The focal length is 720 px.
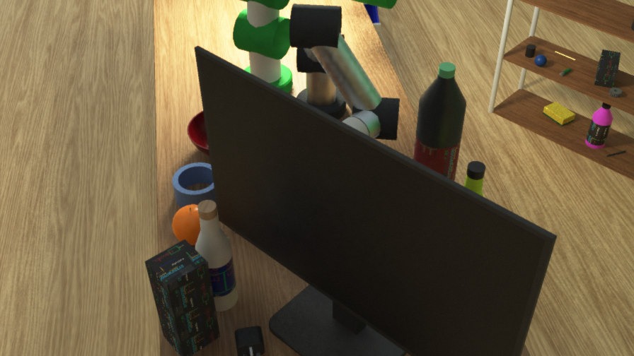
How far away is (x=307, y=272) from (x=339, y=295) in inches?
2.87

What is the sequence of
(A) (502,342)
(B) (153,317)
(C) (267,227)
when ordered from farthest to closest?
(B) (153,317), (C) (267,227), (A) (502,342)

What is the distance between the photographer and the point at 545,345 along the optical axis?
2.002 m

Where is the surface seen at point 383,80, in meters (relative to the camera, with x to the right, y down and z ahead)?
(0.169, -0.246, 1.826)

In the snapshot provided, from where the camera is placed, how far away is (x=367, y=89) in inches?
60.08

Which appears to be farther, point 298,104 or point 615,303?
point 615,303

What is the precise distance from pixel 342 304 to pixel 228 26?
43.30 inches

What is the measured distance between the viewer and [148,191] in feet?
8.183

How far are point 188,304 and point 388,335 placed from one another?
319 millimetres

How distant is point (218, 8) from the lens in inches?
83.43

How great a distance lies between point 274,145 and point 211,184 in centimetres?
41.3

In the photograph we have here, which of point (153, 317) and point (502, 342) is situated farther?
point (153, 317)

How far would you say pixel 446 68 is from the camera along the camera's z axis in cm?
130.0

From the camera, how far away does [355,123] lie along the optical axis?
1.495m

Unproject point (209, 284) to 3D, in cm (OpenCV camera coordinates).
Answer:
(-17.1, 16.9, 114.7)

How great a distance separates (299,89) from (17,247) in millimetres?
1130

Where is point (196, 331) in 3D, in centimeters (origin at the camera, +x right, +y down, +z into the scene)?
(-19.9, 25.4, 119.0)

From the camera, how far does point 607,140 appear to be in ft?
8.750

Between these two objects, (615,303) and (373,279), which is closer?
(373,279)

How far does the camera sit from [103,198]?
246.7cm

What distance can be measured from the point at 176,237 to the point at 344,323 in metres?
0.394

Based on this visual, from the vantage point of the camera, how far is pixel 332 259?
114.0cm

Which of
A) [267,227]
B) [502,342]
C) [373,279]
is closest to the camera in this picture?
[502,342]
